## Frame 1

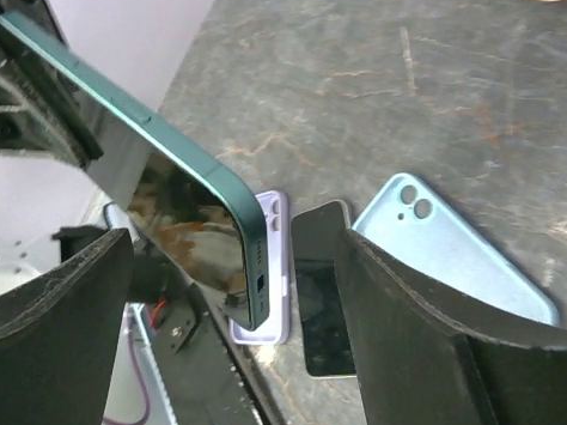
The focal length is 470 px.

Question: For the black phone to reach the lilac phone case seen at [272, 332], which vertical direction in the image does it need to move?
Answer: down

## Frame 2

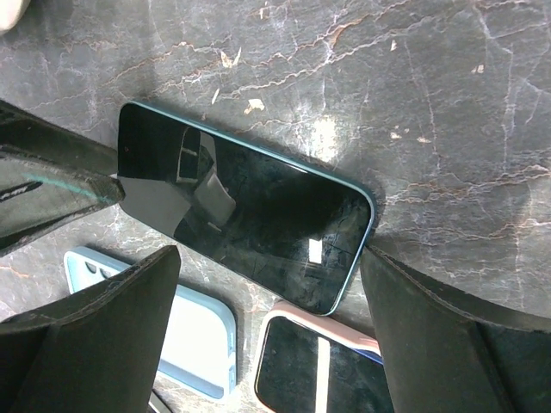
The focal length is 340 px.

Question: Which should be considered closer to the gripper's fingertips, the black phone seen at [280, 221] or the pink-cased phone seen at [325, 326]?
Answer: the black phone

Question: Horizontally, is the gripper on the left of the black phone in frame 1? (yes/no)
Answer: yes

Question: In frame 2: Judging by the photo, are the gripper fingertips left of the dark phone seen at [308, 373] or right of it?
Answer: left

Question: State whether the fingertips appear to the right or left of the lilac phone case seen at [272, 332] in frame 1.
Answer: left

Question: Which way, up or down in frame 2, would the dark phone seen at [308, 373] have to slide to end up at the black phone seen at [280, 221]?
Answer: up

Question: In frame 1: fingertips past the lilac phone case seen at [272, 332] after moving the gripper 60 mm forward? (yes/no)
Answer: no

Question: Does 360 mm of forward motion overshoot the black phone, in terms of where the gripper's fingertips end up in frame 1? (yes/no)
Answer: yes

